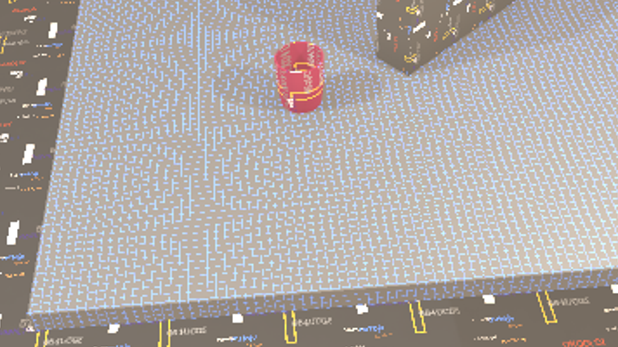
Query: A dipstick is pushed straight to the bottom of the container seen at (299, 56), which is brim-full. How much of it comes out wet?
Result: 0.06 metres
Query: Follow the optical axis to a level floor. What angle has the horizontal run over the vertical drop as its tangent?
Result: 43°
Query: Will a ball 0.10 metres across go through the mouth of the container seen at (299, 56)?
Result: no
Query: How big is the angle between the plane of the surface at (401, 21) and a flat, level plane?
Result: 90°
